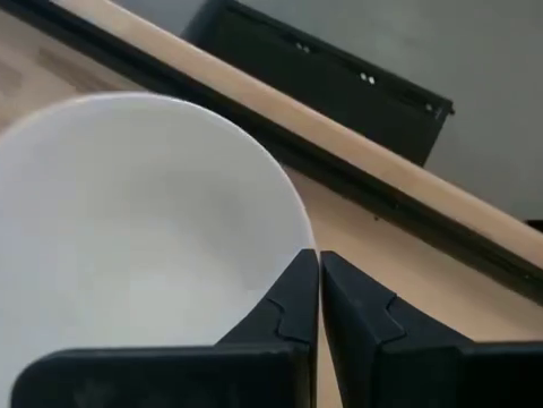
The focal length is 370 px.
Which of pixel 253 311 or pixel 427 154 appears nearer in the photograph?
pixel 253 311

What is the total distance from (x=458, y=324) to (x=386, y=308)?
0.216m

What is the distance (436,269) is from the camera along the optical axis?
25.0 cm

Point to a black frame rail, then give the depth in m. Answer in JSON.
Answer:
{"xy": [269, 125], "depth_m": 0.255}

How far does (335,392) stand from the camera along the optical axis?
25.1 centimetres

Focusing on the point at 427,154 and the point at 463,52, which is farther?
the point at 463,52

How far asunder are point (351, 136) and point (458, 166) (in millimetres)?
887

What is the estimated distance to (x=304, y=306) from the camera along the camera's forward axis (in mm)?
71

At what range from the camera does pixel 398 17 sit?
102.9 centimetres

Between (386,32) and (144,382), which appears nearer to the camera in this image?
(144,382)

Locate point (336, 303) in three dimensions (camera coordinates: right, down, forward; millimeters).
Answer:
(15, 23, 85)

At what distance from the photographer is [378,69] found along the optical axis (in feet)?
2.009

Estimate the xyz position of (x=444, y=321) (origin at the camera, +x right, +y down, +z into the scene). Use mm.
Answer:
(119, 80, 248)

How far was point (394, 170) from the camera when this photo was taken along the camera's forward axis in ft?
0.808

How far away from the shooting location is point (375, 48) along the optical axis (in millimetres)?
1031

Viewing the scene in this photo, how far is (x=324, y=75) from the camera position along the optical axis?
61.4 cm

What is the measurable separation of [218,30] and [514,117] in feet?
2.791

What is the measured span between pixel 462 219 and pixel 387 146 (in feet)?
1.250
